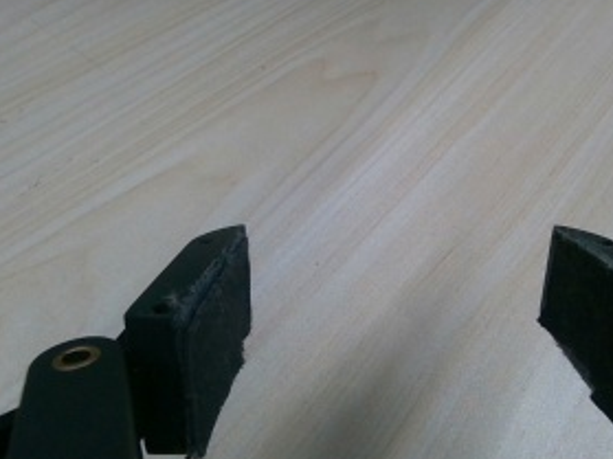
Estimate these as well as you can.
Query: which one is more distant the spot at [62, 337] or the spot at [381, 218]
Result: spot at [381, 218]
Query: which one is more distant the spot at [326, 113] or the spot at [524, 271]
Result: spot at [326, 113]
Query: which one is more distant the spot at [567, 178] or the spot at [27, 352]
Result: spot at [567, 178]
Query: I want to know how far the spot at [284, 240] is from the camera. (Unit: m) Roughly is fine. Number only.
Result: 0.17
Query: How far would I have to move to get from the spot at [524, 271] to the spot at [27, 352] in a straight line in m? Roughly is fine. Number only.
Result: 0.16
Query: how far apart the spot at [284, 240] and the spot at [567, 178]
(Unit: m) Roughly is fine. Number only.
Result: 0.12
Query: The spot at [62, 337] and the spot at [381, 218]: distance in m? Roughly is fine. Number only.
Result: 0.11
